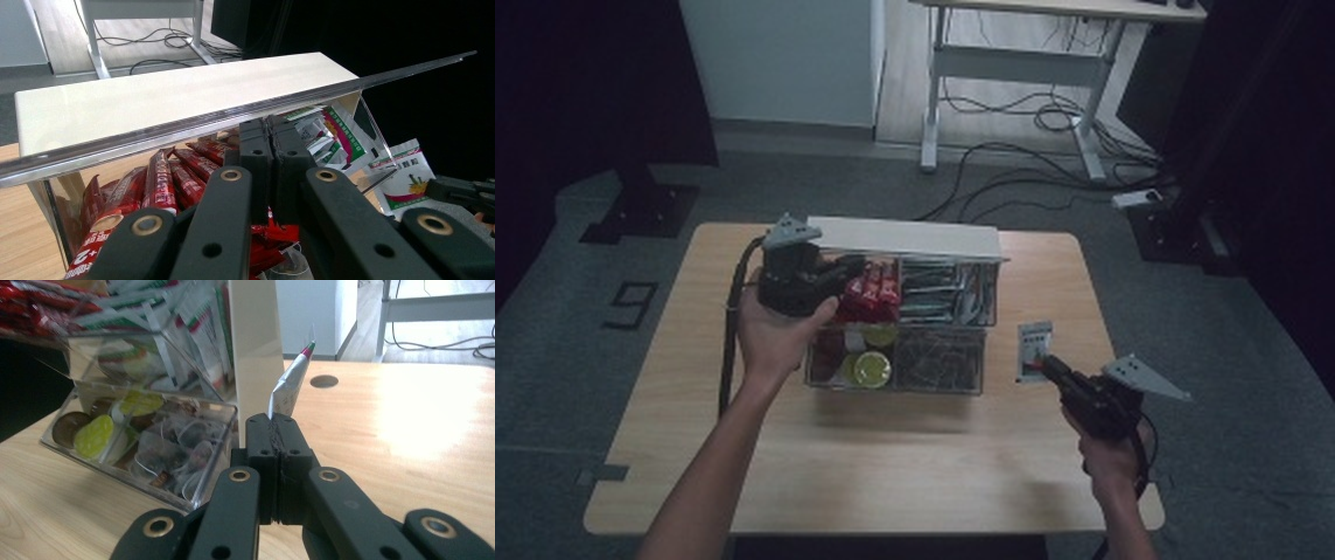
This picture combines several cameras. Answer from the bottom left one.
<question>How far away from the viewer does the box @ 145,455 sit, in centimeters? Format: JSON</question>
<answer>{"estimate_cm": 25}</answer>
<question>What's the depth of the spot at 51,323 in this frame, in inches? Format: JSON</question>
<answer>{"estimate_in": 8}</answer>
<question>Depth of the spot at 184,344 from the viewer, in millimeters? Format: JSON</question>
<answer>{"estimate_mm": 160}</answer>
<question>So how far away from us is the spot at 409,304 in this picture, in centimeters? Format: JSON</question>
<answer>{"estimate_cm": 155}</answer>
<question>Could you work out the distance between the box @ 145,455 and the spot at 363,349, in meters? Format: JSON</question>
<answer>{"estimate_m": 2.10}</answer>
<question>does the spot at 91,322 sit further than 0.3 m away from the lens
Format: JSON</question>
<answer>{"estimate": false}</answer>
